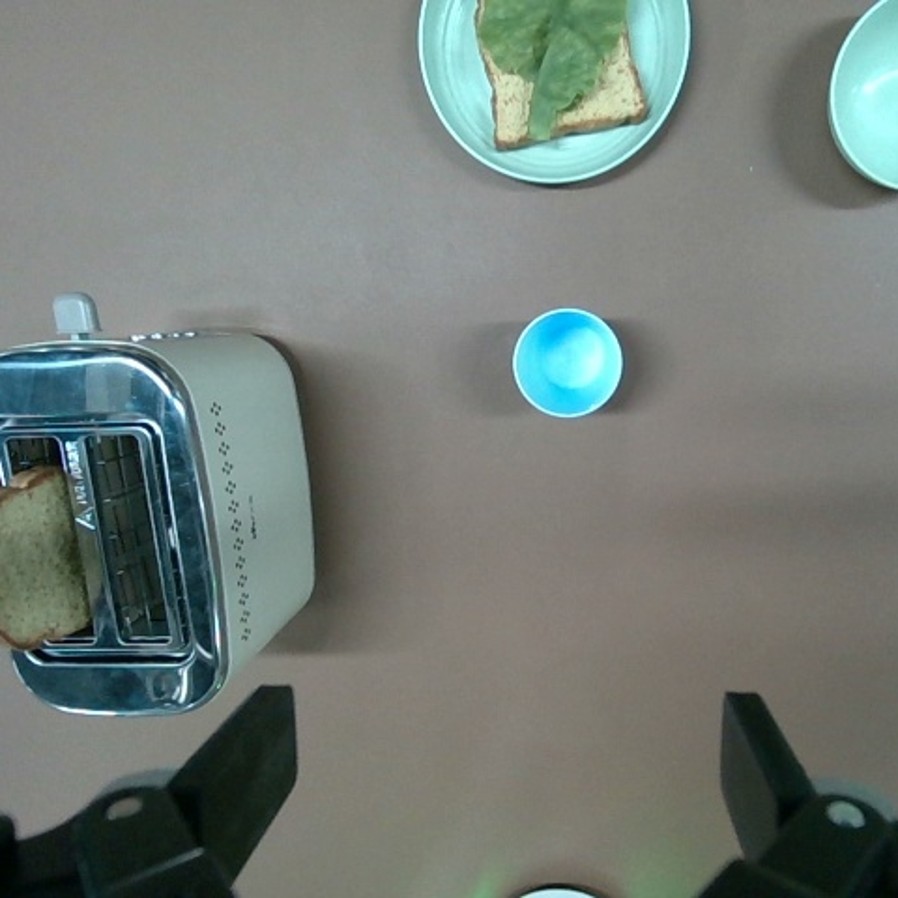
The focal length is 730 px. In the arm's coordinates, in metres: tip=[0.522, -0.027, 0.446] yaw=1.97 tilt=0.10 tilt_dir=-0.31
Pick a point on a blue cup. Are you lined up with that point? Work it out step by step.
Blue cup: at (569, 360)
Where the gripper would land: (578, 443)
Offset right in the image ≈ -0.005 m
Offset up in the image ≈ 0.070 m
Image right, in the arm's axes = (cos(yaw), sin(yaw)) = (cos(1.97), sin(1.97)) = (-0.389, 0.921)
Image up, in the arm's axes = (-sin(yaw), cos(yaw)) = (-0.921, -0.389)
Move = offset right * image right + offset up * image up = -0.005 * (-0.389, 0.921) + 0.070 * (-0.921, -0.389) = (-0.063, -0.032) m
New position = tip + move = (0.522, -0.027) + (-0.063, -0.032) = (0.459, -0.059) m
Length of the move = sqrt((-0.063)^2 + (-0.032)^2) = 0.071 m
Lined up (within 0.02 m)? 0.071 >= 0.02, so no
